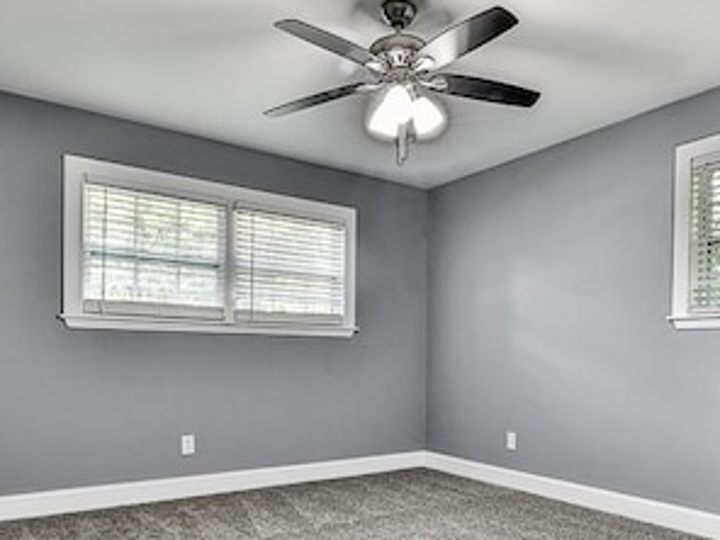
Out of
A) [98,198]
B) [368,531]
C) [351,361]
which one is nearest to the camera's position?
[368,531]

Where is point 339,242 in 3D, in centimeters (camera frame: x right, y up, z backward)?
(-13, 19, -510)

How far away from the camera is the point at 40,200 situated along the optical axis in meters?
4.09

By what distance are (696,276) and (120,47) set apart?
3.11 metres

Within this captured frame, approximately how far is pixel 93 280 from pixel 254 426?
1379mm

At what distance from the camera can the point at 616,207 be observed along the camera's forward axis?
4019mm

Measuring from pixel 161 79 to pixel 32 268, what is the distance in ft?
4.33

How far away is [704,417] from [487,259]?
200 centimetres

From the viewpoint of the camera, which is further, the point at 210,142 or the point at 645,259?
the point at 210,142

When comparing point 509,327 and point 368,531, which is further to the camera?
point 509,327

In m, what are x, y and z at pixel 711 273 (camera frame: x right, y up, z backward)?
(1.88, -0.02, -3.43)

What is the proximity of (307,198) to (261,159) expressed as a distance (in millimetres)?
418

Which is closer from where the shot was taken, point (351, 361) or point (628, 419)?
point (628, 419)

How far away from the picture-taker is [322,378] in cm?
492

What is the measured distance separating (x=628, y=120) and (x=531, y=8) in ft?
4.87

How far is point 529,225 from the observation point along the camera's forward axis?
4632 mm

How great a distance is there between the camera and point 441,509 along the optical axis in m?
3.88

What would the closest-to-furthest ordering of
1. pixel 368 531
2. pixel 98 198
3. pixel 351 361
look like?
pixel 368 531, pixel 98 198, pixel 351 361

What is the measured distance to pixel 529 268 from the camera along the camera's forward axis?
181 inches

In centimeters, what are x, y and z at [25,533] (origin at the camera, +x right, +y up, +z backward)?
(-167, -135, -347)

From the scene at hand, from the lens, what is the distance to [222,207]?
15.2 feet

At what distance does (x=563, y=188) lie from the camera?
14.5ft

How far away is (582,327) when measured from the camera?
13.7ft
